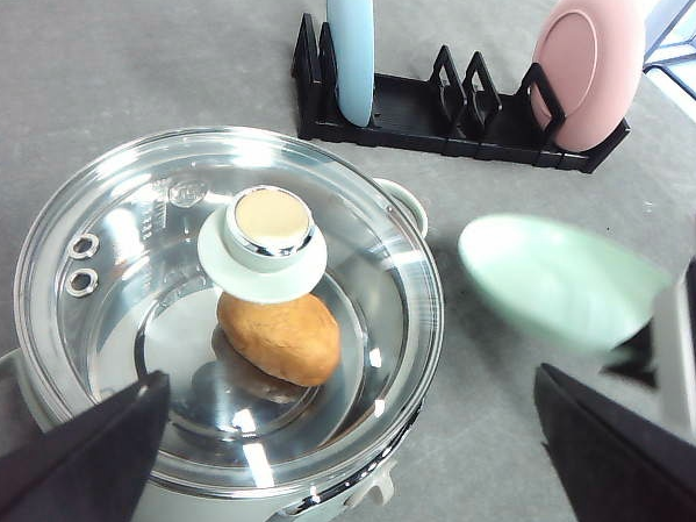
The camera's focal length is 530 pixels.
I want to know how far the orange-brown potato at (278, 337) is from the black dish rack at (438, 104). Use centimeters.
45.0 centimetres.
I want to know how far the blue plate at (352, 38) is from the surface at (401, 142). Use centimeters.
18.1 centimetres.
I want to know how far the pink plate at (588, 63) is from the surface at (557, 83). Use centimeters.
6.7 centimetres.
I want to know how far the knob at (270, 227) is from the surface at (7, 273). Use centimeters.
27.6 centimetres.
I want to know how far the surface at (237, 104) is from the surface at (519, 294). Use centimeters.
38.2 centimetres.
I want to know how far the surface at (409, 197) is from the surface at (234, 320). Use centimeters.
16.8 centimetres.
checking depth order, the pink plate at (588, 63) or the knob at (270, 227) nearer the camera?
The knob.
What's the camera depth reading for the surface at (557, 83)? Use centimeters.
65.5 centimetres.
